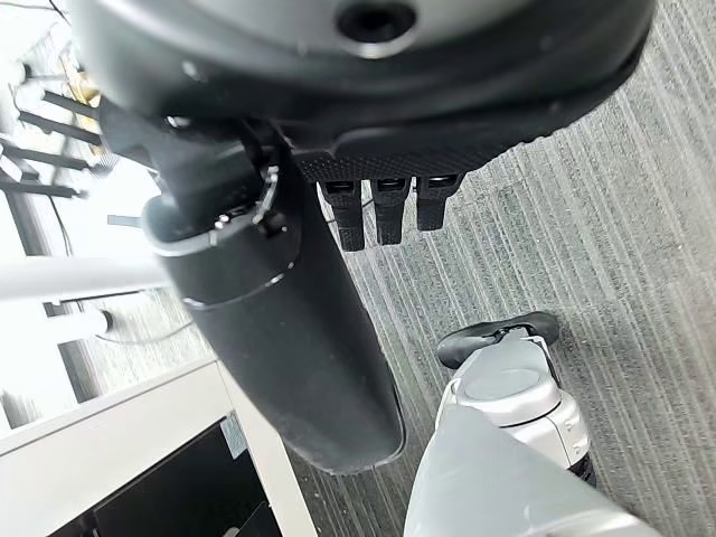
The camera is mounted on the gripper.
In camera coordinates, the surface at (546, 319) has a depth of 0.558m.
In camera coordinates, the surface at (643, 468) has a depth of 0.553m.
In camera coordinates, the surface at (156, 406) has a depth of 0.504m.
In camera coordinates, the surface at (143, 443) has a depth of 0.469m.
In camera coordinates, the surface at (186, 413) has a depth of 0.541m.
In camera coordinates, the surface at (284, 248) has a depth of 0.062m.
